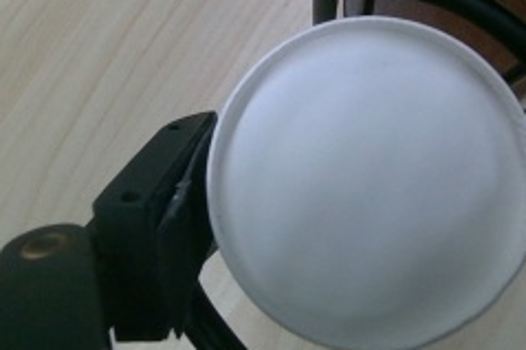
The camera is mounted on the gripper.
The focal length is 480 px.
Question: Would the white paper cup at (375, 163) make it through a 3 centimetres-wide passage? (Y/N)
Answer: N

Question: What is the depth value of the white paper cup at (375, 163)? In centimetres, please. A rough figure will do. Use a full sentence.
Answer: The photo places the white paper cup at (375, 163) at a depth of 7 centimetres.

